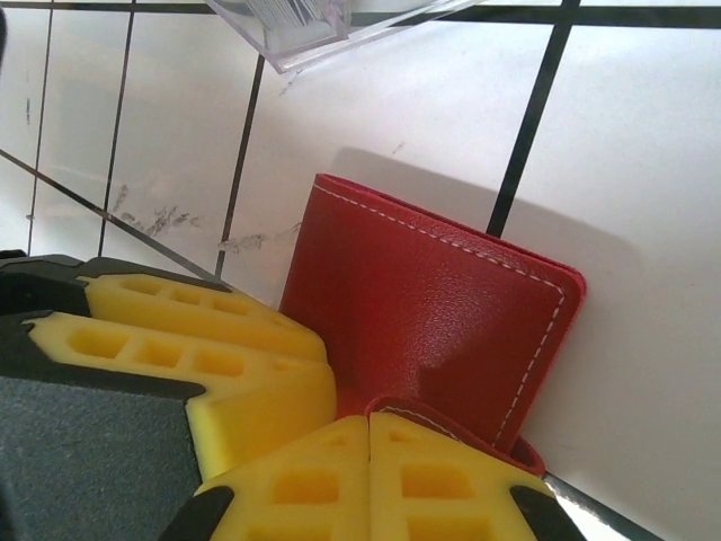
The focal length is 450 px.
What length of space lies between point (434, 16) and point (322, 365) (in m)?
0.096

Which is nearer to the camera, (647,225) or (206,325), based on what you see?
(647,225)

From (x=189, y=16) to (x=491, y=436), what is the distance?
195 mm

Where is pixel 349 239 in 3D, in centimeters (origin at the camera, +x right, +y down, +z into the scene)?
(-0.3, -0.9, 11.7)

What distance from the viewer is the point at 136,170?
0.212m

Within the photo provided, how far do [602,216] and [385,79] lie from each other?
70 mm

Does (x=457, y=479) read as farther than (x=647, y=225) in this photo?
No

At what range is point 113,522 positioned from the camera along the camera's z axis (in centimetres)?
8.0

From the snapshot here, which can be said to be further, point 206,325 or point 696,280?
point 206,325

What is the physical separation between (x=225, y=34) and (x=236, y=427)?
0.152 metres

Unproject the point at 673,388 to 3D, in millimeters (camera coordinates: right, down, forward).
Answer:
(63, 23, 89)

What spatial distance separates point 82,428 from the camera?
2.92 inches

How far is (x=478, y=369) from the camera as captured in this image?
9.8cm

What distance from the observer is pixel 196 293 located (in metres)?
0.126

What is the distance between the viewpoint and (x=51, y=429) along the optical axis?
0.073 meters

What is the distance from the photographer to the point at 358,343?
0.384 feet

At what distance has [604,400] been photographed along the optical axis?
97 millimetres

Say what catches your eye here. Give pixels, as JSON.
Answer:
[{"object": "clear plastic box", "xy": [304, 28]}]
